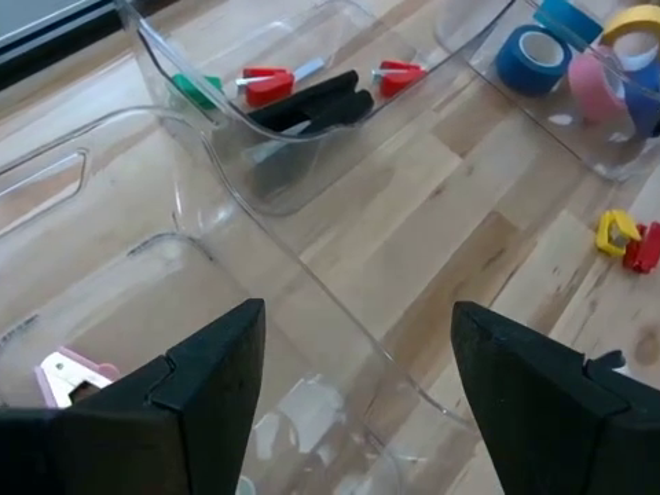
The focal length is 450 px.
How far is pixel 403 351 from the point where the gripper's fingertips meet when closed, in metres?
0.203

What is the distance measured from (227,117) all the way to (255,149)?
63mm

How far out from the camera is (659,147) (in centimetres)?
42.6

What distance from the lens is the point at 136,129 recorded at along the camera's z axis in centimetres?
33.0

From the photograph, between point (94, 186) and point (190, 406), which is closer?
point (190, 406)

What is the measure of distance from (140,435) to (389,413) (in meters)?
0.257

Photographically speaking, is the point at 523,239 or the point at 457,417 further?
the point at 523,239

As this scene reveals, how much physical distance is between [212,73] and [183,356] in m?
0.341

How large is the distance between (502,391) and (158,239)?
0.264 meters

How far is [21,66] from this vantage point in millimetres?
332

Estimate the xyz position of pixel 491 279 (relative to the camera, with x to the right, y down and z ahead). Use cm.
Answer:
(12.2, 2.4, 33.8)

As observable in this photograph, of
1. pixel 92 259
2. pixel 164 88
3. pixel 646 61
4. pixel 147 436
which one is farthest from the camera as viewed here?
pixel 646 61

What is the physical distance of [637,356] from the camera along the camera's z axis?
0.335 m

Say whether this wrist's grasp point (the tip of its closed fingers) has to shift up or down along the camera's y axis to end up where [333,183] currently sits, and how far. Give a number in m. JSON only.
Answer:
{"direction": "up", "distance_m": 0.069}

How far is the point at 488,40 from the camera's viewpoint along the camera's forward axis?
0.447 m

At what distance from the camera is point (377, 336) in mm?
302

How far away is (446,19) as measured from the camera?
0.450m

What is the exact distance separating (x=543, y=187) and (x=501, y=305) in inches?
4.84

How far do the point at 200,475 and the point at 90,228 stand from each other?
27.2 centimetres

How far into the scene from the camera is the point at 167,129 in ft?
1.101

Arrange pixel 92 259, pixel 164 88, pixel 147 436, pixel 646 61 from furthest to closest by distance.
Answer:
pixel 646 61, pixel 164 88, pixel 92 259, pixel 147 436

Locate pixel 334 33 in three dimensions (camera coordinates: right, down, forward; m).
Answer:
(0.004, -0.197, 0.412)

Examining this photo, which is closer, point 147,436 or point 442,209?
point 147,436

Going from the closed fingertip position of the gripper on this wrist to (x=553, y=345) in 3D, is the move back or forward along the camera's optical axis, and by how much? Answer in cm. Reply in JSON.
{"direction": "back", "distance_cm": 2.9}

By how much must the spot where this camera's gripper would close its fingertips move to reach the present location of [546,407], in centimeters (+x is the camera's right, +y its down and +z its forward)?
(2.7, 0.5, -3.9)

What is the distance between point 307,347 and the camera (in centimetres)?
29.0

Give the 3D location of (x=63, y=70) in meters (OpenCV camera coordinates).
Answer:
(-0.206, -0.137, 0.339)
